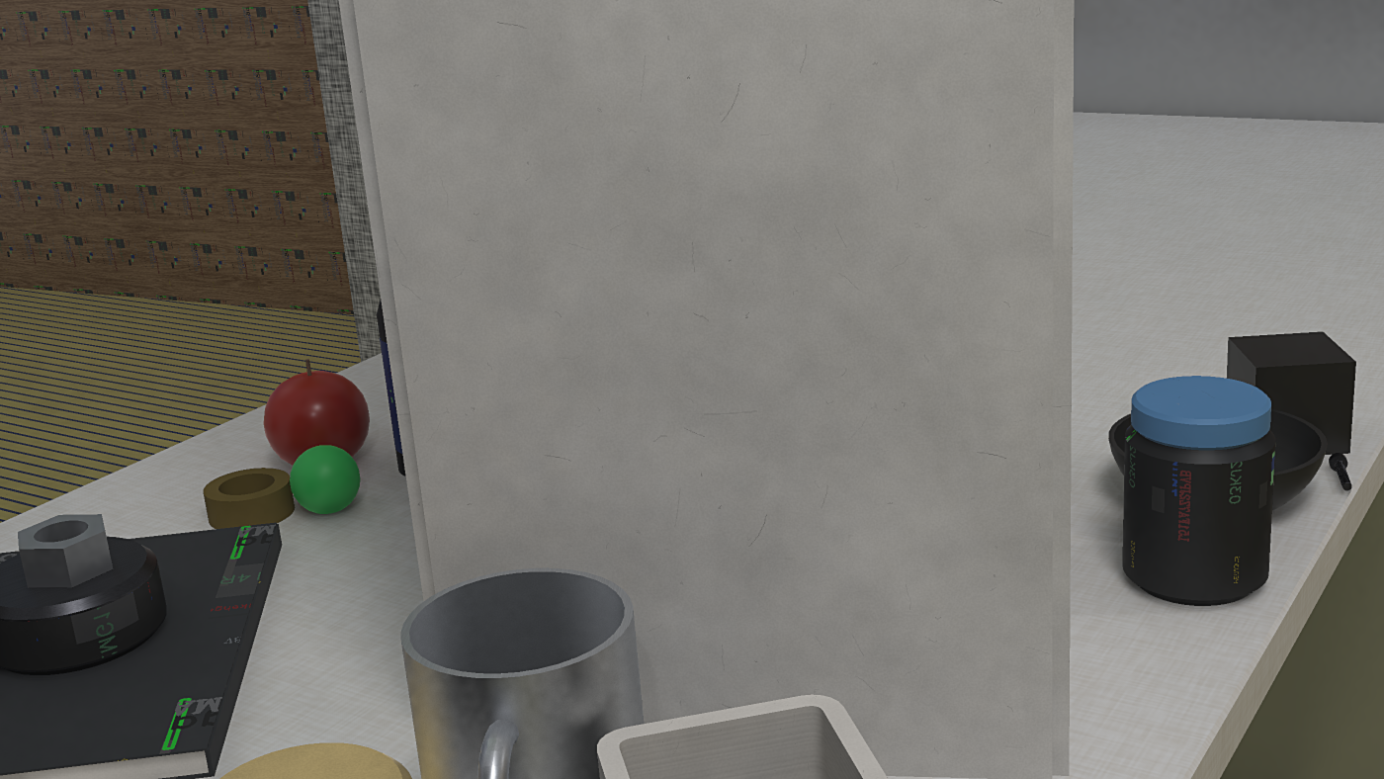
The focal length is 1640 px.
Quick check: how far is the jar at [1198, 489] from the nut at [64, 551]? I need it in meters. Leave out the unit. Answer: 0.522
Which is closest to the camera between the nut at [64, 551] and the ball at [324, 479]? Answer: nut
Farther one, the jar at [1198, 489] or the point at [555, 241]? Answer: jar at [1198, 489]
If I'm looking through this camera, how far away is the can at [80, 614]? I need it in meters. Leave out the unit. Answer: 0.752
Estimate the real-world distance between the ball at [324, 479] and the can at [80, 614]. I need it in meters. Leave out the unit. Answer: 0.199
Give me the range from the camera to the point at [1184, 493]. I need it in meters. Leave out the unit. Answer: 0.751
Between the point at [1124, 691] and the point at [224, 274], which is further from where the shot was taken? Answer: point at [224, 274]
